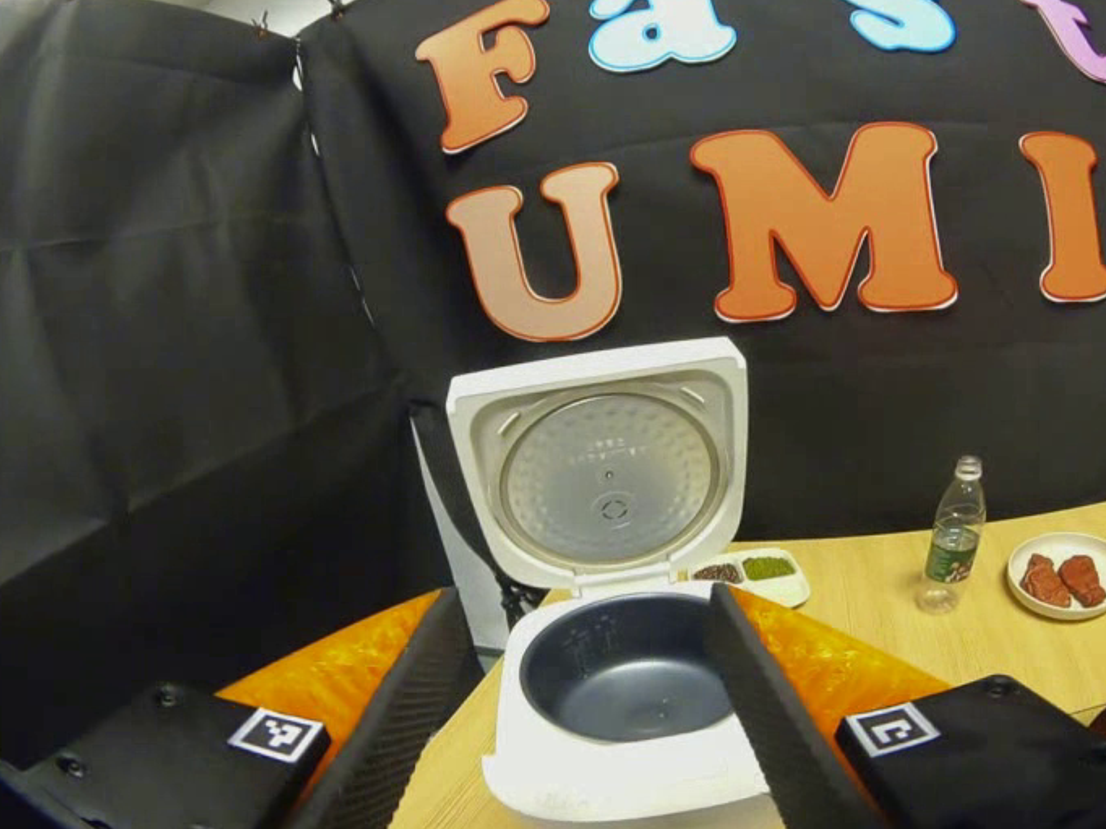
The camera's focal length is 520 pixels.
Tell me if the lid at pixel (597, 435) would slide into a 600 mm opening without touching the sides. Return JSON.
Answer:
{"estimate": true}
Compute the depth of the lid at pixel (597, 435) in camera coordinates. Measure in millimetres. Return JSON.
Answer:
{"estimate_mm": 409}
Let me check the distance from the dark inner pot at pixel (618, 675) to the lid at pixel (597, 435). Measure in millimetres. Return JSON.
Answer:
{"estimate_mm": 313}
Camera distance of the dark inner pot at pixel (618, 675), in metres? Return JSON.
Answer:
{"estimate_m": 0.473}
